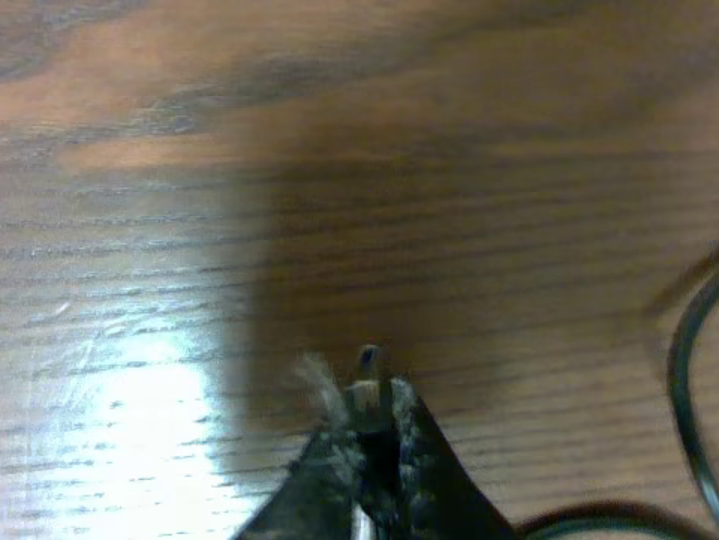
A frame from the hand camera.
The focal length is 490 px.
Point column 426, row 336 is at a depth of 10 cm.
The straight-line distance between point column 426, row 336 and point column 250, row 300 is 4 cm.
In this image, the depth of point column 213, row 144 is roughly 9 cm.
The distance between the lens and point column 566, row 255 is 10 cm.
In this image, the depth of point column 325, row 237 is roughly 9 cm.
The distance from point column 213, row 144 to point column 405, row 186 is 4 cm.
